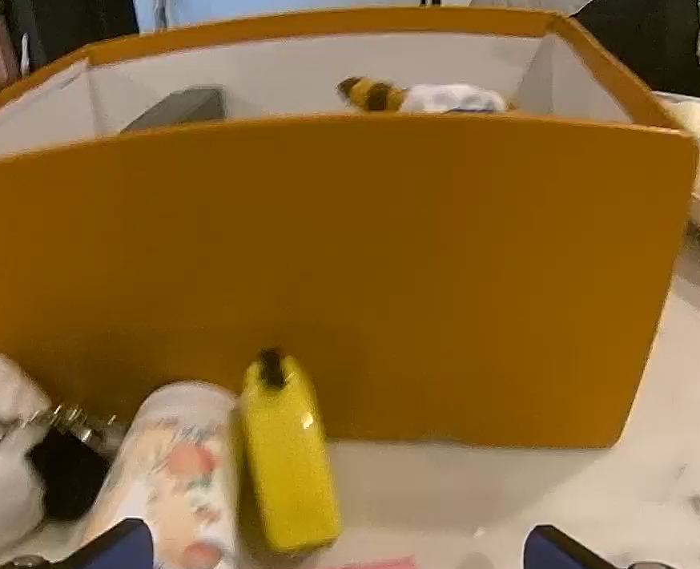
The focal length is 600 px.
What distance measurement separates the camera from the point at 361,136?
14.2 centimetres

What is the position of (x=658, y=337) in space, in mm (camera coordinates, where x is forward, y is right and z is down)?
(241, 137, 19)

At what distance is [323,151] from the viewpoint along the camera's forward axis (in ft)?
0.48

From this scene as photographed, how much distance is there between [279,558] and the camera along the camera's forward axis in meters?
0.17

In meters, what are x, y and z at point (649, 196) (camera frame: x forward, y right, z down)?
(0.136, 0.074, -0.025)

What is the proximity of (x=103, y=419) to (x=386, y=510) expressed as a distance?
0.12 metres

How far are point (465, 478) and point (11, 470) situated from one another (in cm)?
14.6

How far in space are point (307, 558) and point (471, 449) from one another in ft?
0.23

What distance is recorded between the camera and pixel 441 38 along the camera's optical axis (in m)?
0.32

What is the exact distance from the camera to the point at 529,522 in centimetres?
17.2

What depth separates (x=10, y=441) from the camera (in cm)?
15.4

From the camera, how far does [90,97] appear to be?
13.51 inches

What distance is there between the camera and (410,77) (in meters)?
0.34

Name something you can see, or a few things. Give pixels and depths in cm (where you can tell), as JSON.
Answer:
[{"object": "yellow tape measure", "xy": [287, 463], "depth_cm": 15.3}, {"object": "small striped toy", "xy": [416, 94]}, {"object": "dark gray block", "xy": [179, 107]}, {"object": "small metal chain", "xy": [46, 420]}, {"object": "lotion tube", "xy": [183, 487]}]
